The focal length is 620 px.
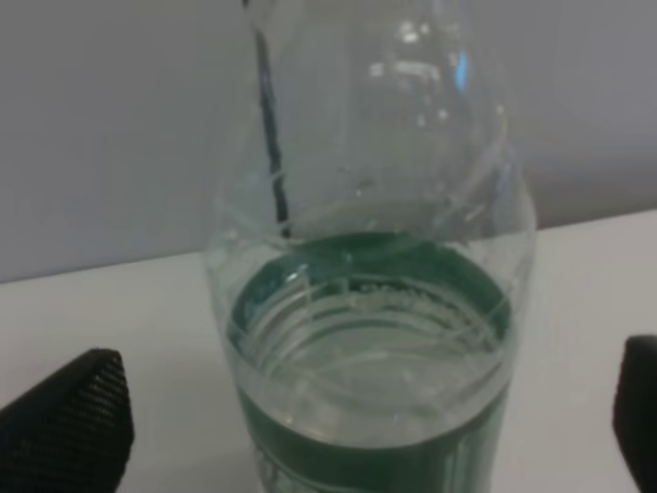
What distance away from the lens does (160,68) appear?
264 mm

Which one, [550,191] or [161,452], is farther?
[550,191]

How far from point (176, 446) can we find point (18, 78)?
159 millimetres

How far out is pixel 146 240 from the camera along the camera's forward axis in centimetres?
32.0

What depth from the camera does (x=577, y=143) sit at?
0.323 metres

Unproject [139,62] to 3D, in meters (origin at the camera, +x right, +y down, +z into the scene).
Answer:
(-0.078, -0.075, 0.260)

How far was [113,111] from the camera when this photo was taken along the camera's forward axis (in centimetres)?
27.2

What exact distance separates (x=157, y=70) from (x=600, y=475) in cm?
22.9

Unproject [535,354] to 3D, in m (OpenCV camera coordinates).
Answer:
(0.085, 0.046, 0.257)

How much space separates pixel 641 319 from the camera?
0.883 ft

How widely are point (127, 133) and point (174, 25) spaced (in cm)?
5.5

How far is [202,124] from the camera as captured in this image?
287 mm

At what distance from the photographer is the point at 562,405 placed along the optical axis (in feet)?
0.777

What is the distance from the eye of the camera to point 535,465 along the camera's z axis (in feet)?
0.714

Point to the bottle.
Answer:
(369,308)
